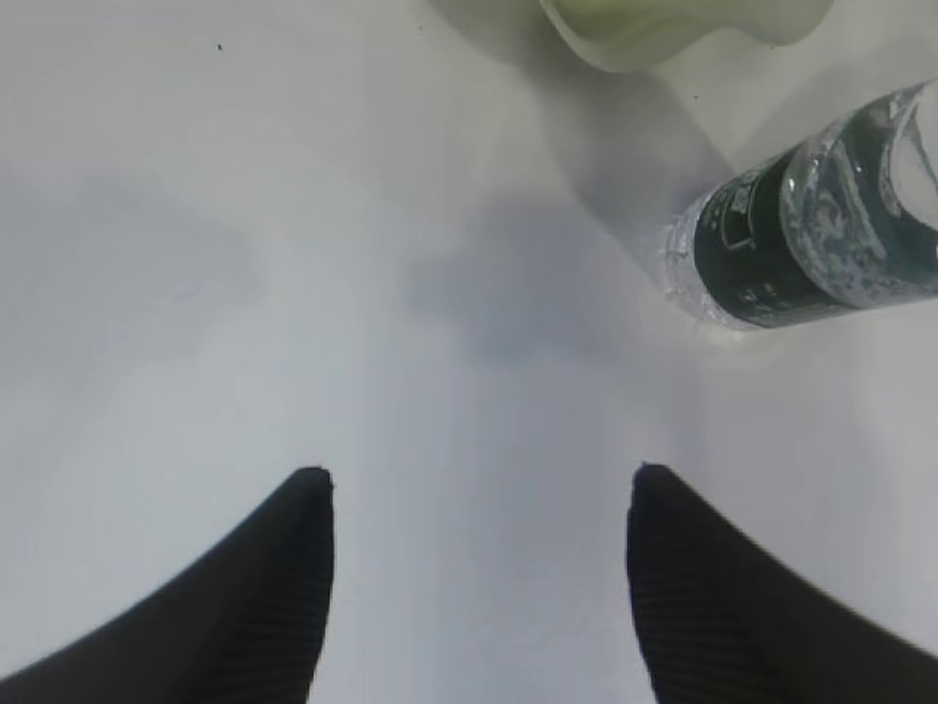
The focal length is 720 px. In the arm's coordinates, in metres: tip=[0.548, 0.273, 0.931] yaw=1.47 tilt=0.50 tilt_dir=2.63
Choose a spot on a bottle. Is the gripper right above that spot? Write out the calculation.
Bottle: at (822, 233)
Going straight down, the gripper lands at: (394, 450)
Offset right in the picture ≈ 0.105 m
Offset up in the picture ≈ 0.064 m
Picture right, in the arm's axes = (cos(yaw), sin(yaw)) = (cos(1.47), sin(1.47)) = (0.101, 0.995)
Picture up, in the arm's axes = (-sin(yaw), cos(yaw)) = (-0.995, 0.101)
Move = offset right × picture right + offset up × picture up = 0.105 × (0.101, 0.995) + 0.064 × (-0.995, 0.101) = (-0.053, 0.111) m
Goal = tip + move = (0.548, 0.273) + (-0.053, 0.111) = (0.495, 0.384) m
Length of the move = √((-0.053)² + 0.111²) = 0.123 m
Lined up (within 0.02 m)? 0.123 ≥ 0.02, so no
